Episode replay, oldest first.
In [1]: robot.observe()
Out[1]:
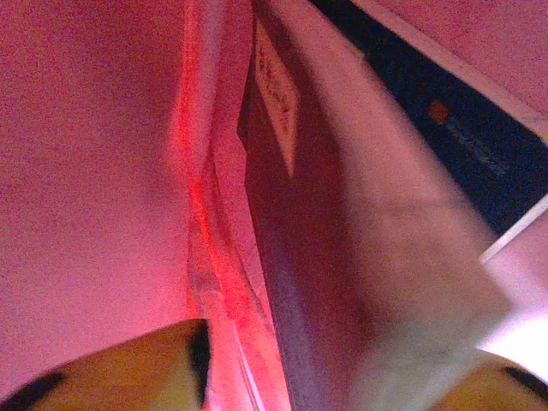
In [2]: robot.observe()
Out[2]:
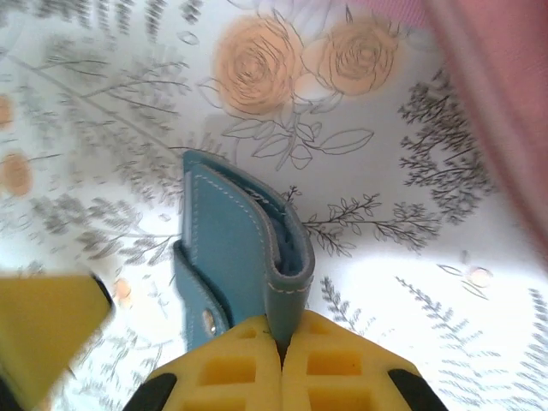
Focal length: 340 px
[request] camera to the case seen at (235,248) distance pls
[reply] 0.102 m
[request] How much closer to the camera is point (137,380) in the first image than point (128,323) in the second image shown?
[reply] 0.128 m
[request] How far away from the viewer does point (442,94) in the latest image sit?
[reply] 0.113 m
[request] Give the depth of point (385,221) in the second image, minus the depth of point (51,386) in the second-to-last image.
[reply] 0.067 m
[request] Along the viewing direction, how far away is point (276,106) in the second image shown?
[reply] 0.136 m
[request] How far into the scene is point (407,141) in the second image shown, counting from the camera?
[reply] 0.119 m
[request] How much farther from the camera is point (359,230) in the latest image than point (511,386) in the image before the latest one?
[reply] 0.074 m
